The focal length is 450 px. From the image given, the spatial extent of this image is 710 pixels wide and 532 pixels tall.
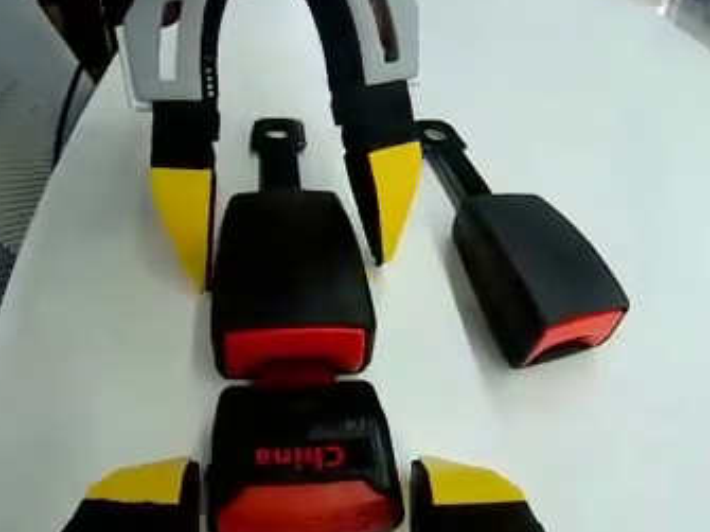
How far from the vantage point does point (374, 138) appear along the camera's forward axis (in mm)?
153

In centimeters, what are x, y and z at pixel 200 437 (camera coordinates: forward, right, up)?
(13.0, -4.8, -5.5)

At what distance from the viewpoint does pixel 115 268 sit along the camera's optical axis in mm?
168

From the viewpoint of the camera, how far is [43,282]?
0.516ft

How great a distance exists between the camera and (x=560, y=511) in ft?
0.419

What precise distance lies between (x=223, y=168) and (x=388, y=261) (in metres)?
0.102

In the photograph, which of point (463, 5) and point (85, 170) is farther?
point (463, 5)

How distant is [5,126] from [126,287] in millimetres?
130

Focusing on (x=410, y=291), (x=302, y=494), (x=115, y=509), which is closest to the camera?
(x=115, y=509)

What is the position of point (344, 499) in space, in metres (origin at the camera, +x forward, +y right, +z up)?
(0.100, -0.001, -0.057)

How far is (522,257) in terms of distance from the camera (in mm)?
161

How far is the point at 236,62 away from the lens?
12.04 inches

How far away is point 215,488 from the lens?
0.101 m

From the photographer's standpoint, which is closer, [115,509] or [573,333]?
[115,509]

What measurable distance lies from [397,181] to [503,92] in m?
0.212

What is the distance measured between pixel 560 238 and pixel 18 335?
220mm

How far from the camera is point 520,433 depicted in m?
0.147

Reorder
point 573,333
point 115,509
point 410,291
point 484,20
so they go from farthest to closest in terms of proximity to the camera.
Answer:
point 484,20, point 410,291, point 573,333, point 115,509

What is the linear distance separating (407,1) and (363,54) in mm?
26

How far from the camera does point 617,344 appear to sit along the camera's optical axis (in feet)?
0.592

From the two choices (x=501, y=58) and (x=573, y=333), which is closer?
(x=573, y=333)

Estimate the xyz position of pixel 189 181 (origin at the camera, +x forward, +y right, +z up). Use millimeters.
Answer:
(137, -53, 28)

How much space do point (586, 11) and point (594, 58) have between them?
0.236 meters
